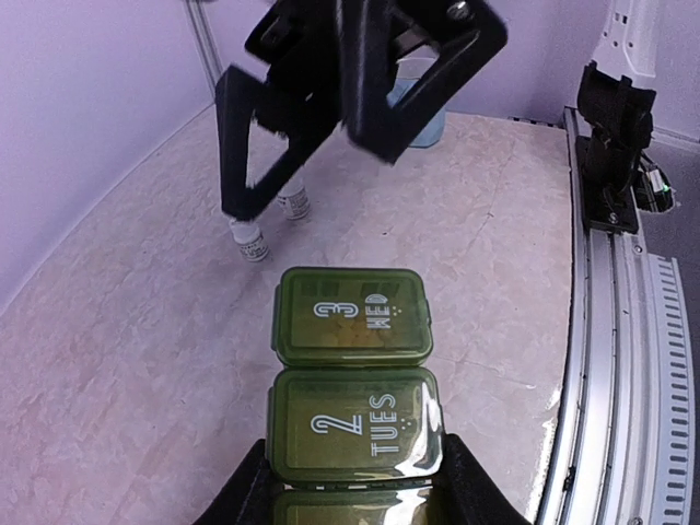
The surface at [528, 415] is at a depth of 25.7 cm.
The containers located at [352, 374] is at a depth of 9.0 cm.
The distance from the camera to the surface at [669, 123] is 46.8 cm.
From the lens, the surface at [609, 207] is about 37.0 cm away.
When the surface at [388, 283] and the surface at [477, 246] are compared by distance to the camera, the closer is the surface at [388, 283].
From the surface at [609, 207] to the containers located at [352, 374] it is 41.7 cm.
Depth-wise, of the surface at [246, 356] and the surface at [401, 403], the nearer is the surface at [401, 403].
